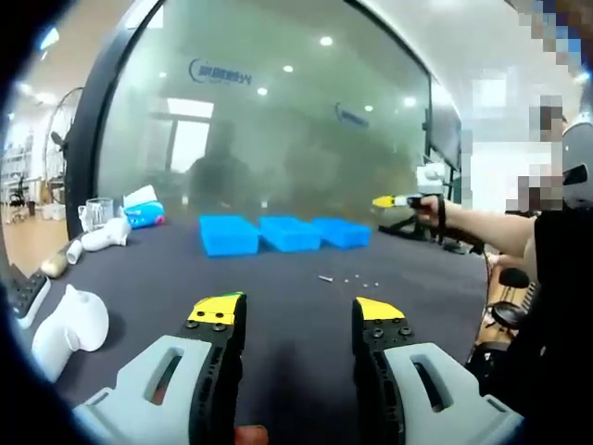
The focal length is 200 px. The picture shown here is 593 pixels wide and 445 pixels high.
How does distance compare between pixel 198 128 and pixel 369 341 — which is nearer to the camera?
pixel 369 341

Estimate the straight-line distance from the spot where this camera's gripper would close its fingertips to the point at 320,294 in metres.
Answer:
0.186

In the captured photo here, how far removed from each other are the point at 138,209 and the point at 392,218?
1238 millimetres

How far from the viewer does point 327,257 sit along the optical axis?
48.2 cm

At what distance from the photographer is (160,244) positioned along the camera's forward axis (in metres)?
0.396

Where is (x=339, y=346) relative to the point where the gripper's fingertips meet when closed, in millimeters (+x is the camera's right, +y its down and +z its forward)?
(42, 86, 52)

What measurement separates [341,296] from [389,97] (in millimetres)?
1209

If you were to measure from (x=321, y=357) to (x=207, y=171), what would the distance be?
0.617 metres

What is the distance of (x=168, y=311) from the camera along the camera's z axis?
0.184m

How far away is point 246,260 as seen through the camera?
411 millimetres

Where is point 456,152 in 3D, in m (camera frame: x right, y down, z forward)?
(0.874, -0.375, 0.818)

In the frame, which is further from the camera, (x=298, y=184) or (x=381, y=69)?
(x=381, y=69)

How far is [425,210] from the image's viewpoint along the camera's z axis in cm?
42.7

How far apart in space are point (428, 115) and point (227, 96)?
80.0 cm

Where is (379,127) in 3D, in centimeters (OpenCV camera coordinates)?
(43.1, -51.1, 96.2)

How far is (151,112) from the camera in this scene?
1.432 ft

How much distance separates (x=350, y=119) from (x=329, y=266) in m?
0.750

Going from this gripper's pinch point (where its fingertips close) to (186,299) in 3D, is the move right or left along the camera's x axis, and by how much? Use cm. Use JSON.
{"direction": "left", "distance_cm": 15.8}

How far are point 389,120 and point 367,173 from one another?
405 millimetres

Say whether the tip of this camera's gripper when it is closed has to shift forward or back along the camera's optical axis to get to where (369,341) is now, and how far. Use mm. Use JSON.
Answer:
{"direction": "back", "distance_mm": 60}

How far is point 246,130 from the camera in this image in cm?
62.6

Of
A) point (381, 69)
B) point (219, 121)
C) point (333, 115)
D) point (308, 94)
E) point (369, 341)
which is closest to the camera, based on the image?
point (369, 341)

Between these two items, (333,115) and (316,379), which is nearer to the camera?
(316,379)

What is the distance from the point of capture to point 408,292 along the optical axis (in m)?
0.300

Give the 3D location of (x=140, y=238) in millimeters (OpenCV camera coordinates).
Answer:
(-437, 55, 394)

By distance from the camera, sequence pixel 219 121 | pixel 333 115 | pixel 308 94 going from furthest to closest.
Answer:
pixel 333 115 → pixel 308 94 → pixel 219 121

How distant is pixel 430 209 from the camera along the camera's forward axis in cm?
41.4
